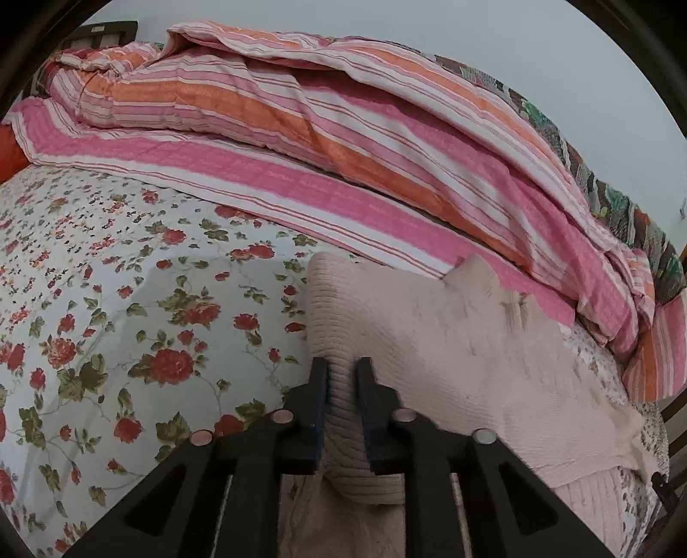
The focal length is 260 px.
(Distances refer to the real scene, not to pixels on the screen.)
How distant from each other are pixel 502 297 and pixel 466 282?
0.191ft

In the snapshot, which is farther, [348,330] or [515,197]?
[515,197]

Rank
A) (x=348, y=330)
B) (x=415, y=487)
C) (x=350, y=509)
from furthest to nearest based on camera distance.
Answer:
1. (x=348, y=330)
2. (x=350, y=509)
3. (x=415, y=487)

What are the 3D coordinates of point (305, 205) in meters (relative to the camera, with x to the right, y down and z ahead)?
(-0.033, -0.089, 0.241)

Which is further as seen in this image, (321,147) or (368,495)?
(321,147)

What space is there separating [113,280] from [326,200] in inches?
8.09

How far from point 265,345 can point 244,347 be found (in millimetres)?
11

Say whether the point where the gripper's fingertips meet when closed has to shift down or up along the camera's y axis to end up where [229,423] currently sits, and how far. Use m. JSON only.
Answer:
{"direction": "down", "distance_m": 0.021}

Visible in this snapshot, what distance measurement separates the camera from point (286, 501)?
0.274ft

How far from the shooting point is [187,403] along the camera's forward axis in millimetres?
97

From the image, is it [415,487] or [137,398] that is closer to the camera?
[415,487]

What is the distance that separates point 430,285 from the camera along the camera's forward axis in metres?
0.222

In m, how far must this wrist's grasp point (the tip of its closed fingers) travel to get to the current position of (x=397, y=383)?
0.035

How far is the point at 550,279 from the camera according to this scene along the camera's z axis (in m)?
0.297

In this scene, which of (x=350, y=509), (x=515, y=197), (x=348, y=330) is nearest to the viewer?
(x=350, y=509)

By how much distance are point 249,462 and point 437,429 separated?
2.10 inches

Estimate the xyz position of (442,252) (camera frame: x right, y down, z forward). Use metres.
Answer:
(0.108, -0.049, 0.260)

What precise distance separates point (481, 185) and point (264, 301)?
25.7 centimetres

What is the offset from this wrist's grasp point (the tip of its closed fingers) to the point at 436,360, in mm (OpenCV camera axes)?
(64, 6, 33)

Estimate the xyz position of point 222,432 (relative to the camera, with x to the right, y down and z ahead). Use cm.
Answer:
(-5.1, 5.8, 9.6)

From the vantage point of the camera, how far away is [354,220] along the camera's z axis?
0.248 meters

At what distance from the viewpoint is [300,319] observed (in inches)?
6.30

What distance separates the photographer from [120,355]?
0.096 metres

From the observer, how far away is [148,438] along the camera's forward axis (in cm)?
7.8

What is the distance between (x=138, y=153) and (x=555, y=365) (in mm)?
538

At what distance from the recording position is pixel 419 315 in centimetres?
19.1

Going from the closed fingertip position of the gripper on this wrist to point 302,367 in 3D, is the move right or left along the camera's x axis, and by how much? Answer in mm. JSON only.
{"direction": "left", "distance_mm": 20}
